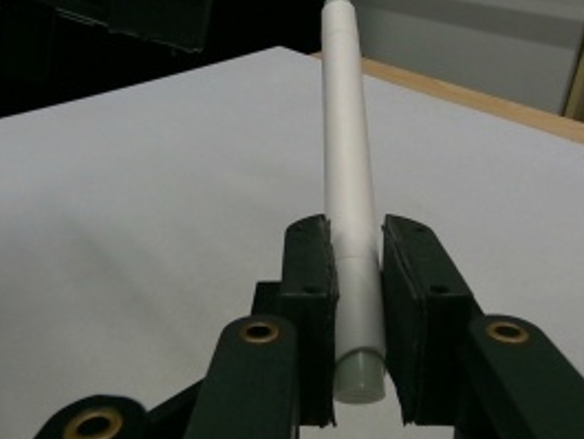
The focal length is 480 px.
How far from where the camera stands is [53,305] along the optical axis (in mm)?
267

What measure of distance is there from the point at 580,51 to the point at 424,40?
1.558ft

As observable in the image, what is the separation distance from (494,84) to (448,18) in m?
0.251

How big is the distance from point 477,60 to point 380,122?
1.177 metres

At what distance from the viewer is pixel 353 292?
8.8 cm

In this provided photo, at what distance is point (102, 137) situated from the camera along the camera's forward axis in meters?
0.443

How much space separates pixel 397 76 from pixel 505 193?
294 millimetres

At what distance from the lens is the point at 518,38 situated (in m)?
1.322

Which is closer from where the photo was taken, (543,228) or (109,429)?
(109,429)

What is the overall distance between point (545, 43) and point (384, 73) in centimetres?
94.9

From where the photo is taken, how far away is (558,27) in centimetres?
124.2

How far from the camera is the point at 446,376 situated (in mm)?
72

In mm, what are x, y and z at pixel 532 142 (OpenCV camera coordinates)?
(206, -66, 401)

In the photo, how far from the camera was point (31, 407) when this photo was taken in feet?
0.702

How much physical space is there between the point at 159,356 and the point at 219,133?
254mm

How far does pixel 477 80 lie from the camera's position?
1.469m

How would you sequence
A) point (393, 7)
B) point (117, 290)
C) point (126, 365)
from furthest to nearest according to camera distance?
point (393, 7) → point (117, 290) → point (126, 365)

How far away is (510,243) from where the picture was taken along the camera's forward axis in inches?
11.43

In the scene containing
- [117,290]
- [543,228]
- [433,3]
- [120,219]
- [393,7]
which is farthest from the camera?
[393,7]

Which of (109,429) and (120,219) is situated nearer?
(109,429)

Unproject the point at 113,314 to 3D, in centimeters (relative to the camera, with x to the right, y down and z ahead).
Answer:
(-9.5, 5.1, 25.9)

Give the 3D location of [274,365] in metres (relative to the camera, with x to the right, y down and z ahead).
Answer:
(-0.002, 0.018, 0.059)

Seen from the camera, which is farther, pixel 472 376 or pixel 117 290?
pixel 117 290
